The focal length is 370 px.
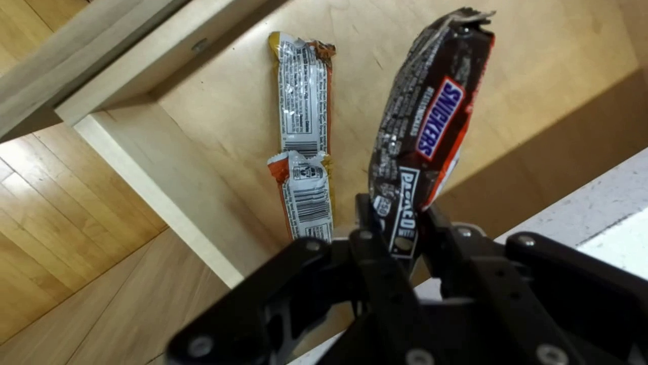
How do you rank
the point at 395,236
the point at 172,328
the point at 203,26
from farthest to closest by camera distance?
the point at 172,328
the point at 203,26
the point at 395,236

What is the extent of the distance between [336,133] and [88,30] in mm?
185

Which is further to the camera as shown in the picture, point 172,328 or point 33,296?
point 33,296

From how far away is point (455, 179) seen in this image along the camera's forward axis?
332mm

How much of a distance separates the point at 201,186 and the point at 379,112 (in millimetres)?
153

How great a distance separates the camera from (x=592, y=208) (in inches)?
7.72

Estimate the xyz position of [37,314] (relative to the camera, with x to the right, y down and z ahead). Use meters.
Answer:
(-0.907, 0.424, 1.156)

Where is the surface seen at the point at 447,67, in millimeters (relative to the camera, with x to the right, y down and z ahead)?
(40, -37, 124)

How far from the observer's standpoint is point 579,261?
0.355 feet

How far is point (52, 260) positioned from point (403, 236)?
1.294m

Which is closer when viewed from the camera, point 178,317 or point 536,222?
point 536,222

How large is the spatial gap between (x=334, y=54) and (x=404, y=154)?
177mm

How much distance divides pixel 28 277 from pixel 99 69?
1258 millimetres

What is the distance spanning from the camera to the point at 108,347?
0.550m

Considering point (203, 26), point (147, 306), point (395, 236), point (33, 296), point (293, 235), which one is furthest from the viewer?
point (33, 296)

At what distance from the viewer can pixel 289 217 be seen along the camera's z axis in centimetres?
28.3

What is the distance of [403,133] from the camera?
134mm

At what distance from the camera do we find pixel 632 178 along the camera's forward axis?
19.6 cm

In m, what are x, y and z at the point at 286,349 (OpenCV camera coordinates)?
(-0.012, 0.049, 0.106)

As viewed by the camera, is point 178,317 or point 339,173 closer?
point 339,173

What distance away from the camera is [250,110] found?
29.8cm

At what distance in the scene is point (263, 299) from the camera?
0.314 feet

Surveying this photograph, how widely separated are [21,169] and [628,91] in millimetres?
1286
